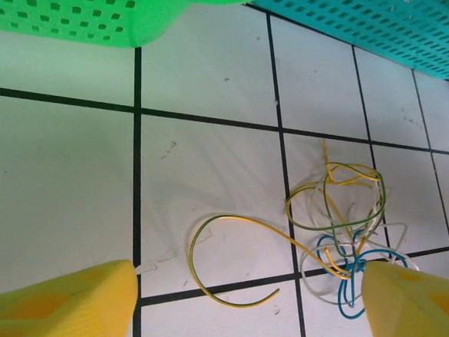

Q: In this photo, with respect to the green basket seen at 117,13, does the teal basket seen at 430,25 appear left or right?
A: right
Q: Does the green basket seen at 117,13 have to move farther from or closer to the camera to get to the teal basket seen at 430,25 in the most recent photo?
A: farther
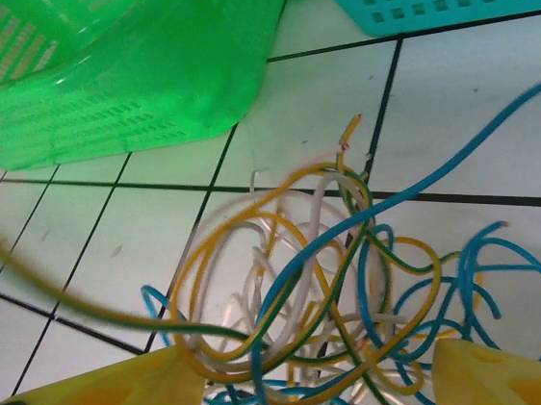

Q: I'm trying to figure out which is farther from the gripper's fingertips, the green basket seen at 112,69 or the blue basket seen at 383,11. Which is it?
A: blue basket
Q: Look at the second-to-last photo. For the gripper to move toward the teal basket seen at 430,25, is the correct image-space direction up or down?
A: up
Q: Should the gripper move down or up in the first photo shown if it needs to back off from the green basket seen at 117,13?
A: down
